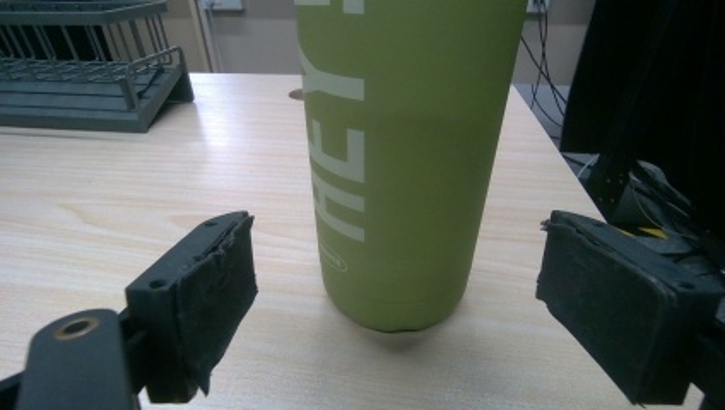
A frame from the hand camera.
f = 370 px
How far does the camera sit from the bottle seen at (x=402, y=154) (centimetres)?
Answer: Roughly 11.2 cm
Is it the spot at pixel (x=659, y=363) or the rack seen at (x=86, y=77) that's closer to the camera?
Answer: The spot at pixel (x=659, y=363)
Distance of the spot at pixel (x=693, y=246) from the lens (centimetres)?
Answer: Roughly 112.4 cm
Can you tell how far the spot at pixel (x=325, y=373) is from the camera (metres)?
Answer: Roughly 0.149 m
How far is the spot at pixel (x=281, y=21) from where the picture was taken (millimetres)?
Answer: Roughly 1553 mm
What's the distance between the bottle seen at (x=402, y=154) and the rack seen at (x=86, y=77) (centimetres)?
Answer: Roughly 42.2 cm
